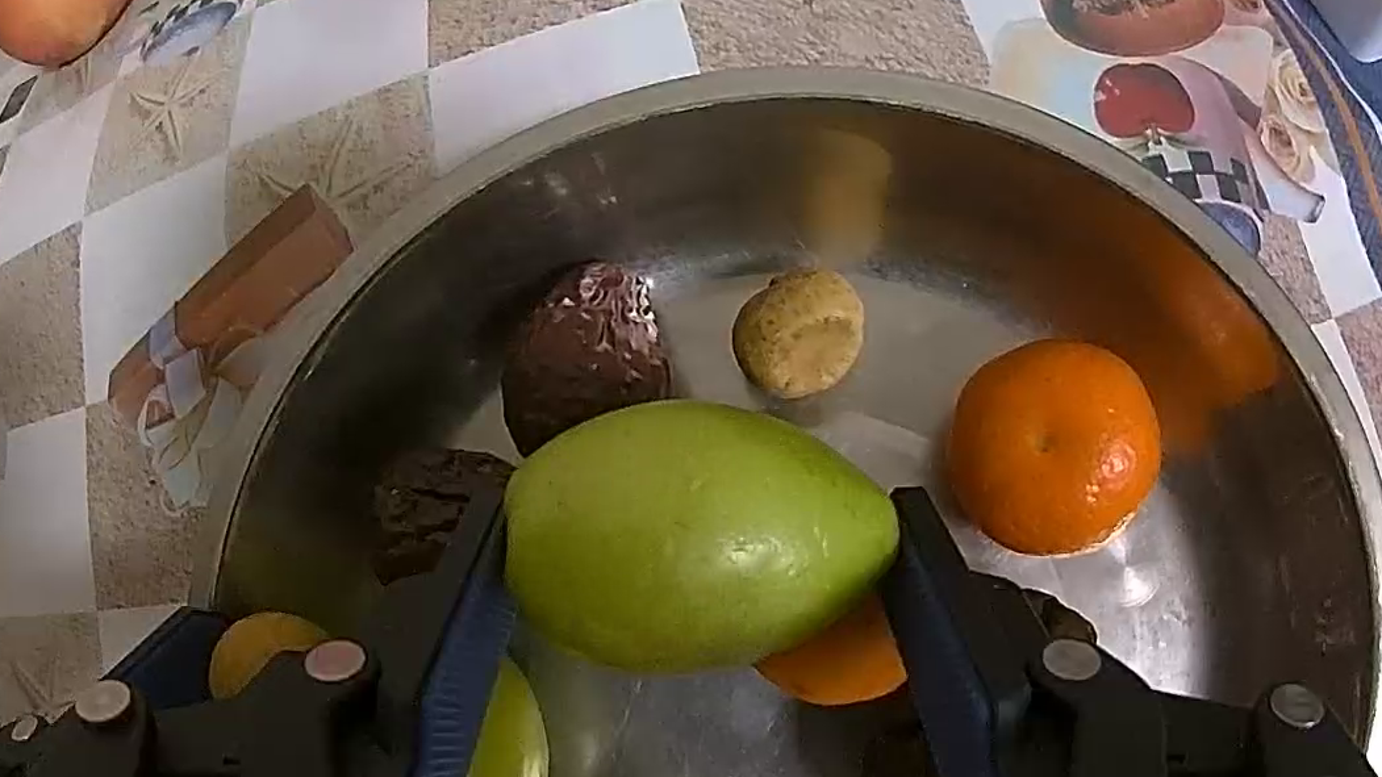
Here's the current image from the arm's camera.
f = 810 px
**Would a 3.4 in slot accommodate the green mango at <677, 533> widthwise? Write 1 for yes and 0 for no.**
1

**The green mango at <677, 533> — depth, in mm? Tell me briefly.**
The range from the camera to the green mango at <677, 533> is 94 mm.

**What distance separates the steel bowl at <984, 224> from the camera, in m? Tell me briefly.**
Looking through the camera, the steel bowl at <984, 224> is about 0.153 m away.

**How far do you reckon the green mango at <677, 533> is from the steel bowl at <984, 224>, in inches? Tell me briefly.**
Going straight from the green mango at <677, 533> to the steel bowl at <984, 224> covers 3.7 in.

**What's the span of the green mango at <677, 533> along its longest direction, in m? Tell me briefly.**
The true length of the green mango at <677, 533>, not its pixel size, is 0.052 m.

